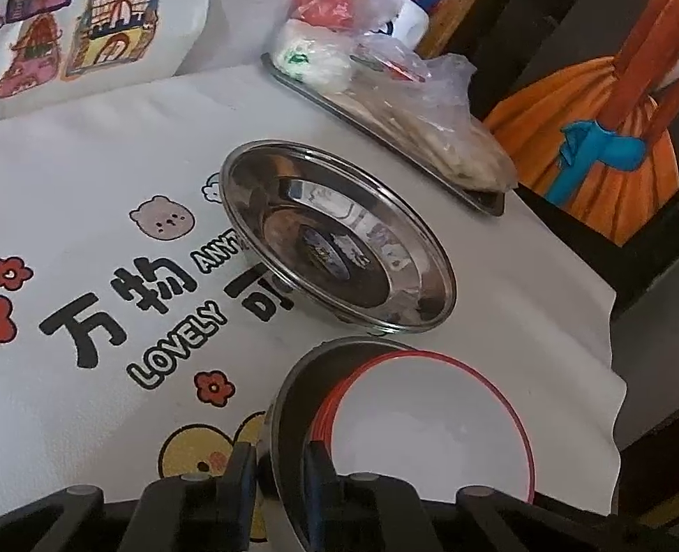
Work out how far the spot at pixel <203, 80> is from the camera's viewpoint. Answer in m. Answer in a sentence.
The spot at pixel <203, 80> sits 0.447 m from the camera.

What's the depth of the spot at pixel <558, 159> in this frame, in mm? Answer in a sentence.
The spot at pixel <558, 159> appears at a camera distance of 1045 mm.

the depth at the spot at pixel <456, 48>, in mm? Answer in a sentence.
The distance from the camera to the spot at pixel <456, 48> is 754 mm.

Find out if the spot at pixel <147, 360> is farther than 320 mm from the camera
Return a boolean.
False

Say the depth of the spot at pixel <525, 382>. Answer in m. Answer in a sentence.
The depth of the spot at pixel <525, 382> is 0.369 m.

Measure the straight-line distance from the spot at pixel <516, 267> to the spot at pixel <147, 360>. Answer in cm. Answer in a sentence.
Measured in 3D, the distance from the spot at pixel <516, 267> to the spot at pixel <147, 360> is 39.1 cm.

